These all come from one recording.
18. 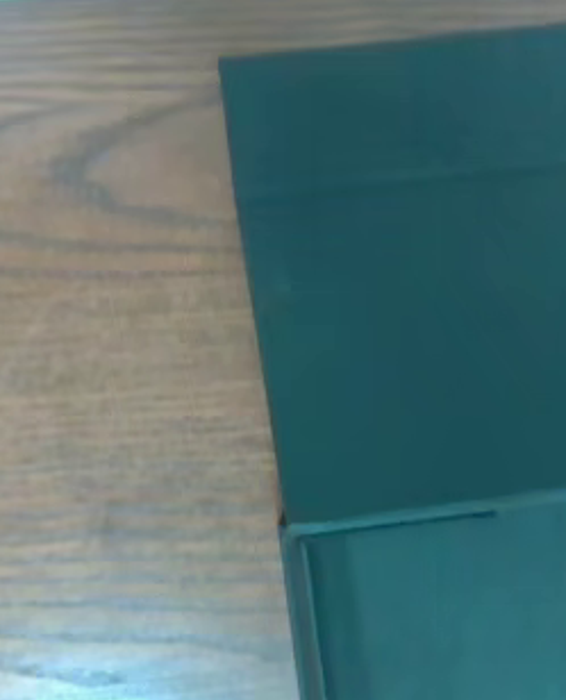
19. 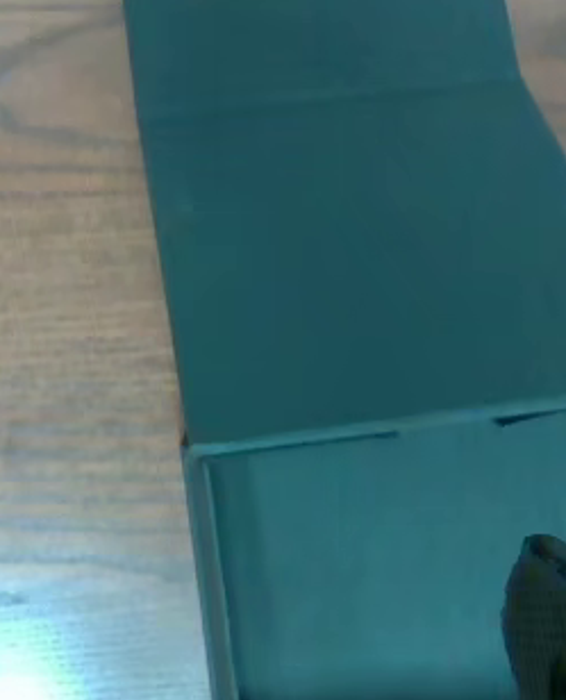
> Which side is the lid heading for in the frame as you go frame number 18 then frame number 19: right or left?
left
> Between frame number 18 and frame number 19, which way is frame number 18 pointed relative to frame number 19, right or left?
left
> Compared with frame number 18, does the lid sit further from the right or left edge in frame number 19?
right
